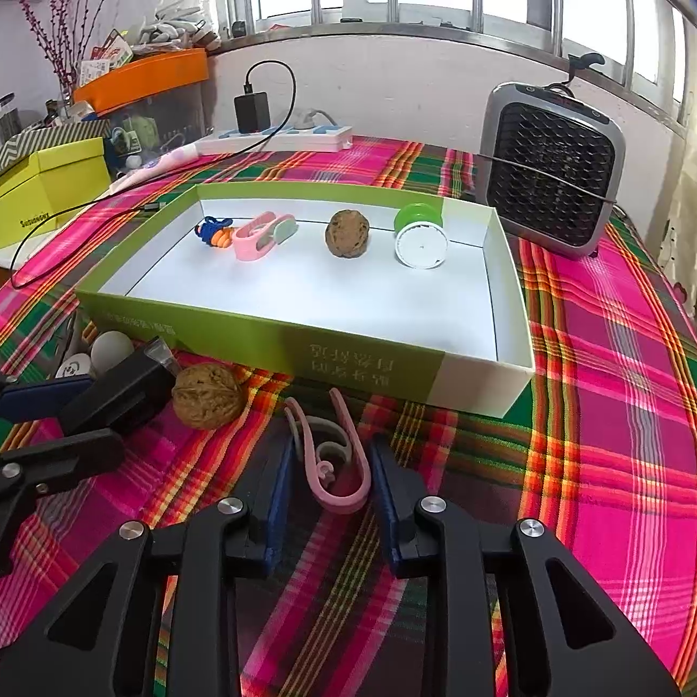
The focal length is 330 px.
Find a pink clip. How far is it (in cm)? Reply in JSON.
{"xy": [329, 461], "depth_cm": 11.6}
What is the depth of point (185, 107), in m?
0.461
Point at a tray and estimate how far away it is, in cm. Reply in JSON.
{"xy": [383, 370], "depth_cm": 12.8}
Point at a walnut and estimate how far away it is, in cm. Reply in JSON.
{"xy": [206, 395], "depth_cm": 12.3}
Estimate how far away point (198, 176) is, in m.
0.359
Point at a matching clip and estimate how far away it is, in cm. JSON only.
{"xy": [262, 237], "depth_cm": 20.7}
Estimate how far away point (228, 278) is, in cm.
20.2
